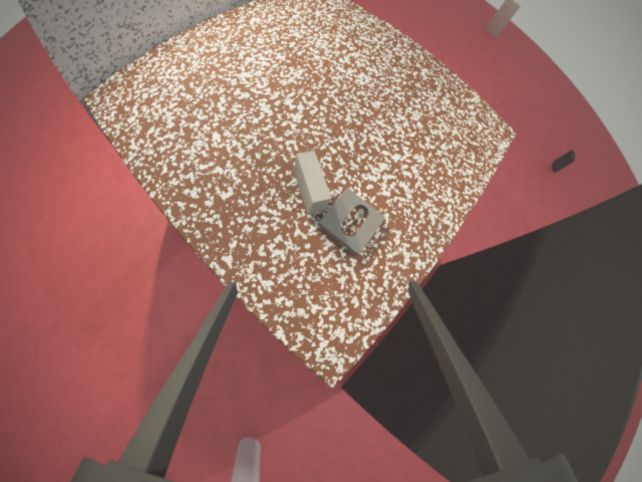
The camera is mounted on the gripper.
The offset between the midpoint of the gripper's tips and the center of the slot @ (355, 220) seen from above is 6 inches.
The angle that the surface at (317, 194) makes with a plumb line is 89 degrees.
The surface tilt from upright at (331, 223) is 89 degrees.
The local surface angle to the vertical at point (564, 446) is 0 degrees.
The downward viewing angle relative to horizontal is 72 degrees.
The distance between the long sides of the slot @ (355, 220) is 1 inch.
